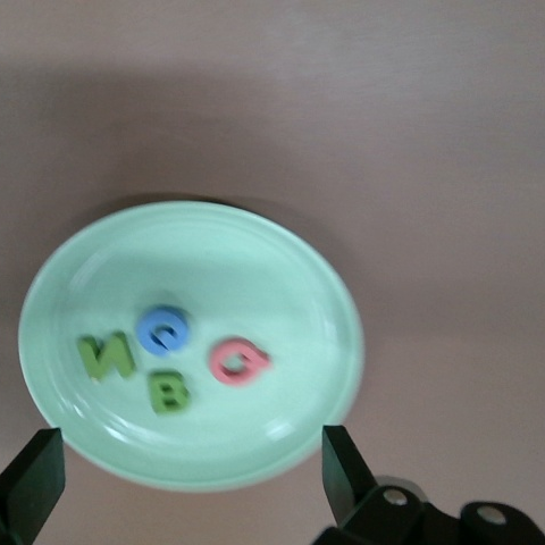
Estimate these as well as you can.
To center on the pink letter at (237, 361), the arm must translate right.
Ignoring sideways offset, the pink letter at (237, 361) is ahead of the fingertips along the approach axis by 11.7 cm.
